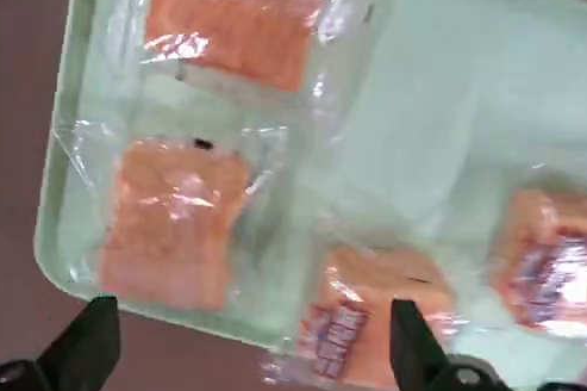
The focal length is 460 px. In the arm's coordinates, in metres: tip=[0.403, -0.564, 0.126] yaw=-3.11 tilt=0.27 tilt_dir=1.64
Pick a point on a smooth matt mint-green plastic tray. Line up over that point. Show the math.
Smooth matt mint-green plastic tray: at (487, 50)
Going straight down, the gripper lands at: (268, 158)
Error right in the picture ≈ 0.119 m
Error up in the picture ≈ 0.062 m
Picture right, in the arm's axes = (cos(yaw), sin(yaw)) = (cos(-3.11), sin(-3.11)) = (-1.000, -0.032)
Picture up, in the arm's axes = (-sin(yaw), cos(yaw)) = (0.032, -1.000)
Move = error right × picture right + error up × picture up = 0.119 × (-1.000, -0.032) + 0.062 × (0.032, -1.000) = (-0.117, -0.066) m
Target = tip + move = (0.403, -0.564) + (-0.117, -0.066) = (0.286, -0.630) m
Distance to move = √((-0.117)² + (-0.066)²) = 0.134 m
Lined up to begin with (within 0.02 m)? 0.134 ≥ 0.02, so no
